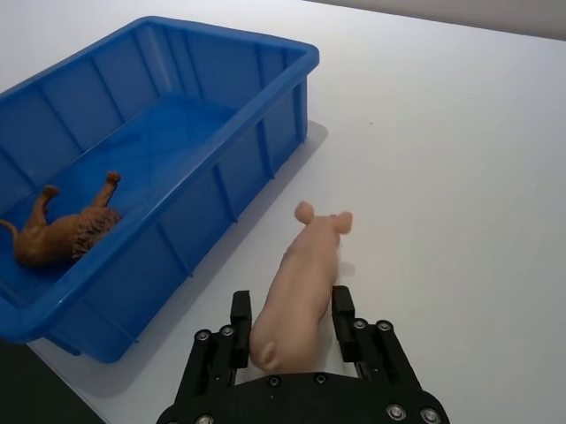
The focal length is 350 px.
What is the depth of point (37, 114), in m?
0.254
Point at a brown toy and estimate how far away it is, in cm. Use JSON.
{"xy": [57, 233], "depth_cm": 20.4}
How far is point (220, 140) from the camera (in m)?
0.188
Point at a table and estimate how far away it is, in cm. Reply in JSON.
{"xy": [460, 177], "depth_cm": 25.2}
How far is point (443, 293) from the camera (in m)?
0.197
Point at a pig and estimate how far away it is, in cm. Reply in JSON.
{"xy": [305, 266], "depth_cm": 16.5}
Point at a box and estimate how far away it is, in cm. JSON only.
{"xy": [266, 49], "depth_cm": 26.1}
